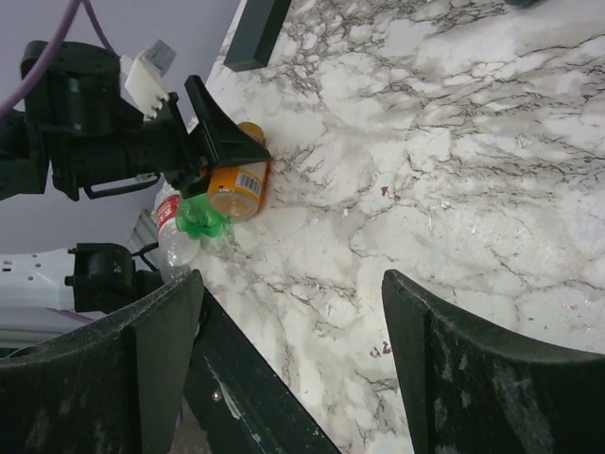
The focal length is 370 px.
(1) Operator question: is the green plastic bottle at (198, 219) on the right of the gripper?
Solution: Nope.
(2) How far away along the pointing direction is the green plastic bottle at (198, 219) from the gripper fingertips?
Solution: 24.8 cm.
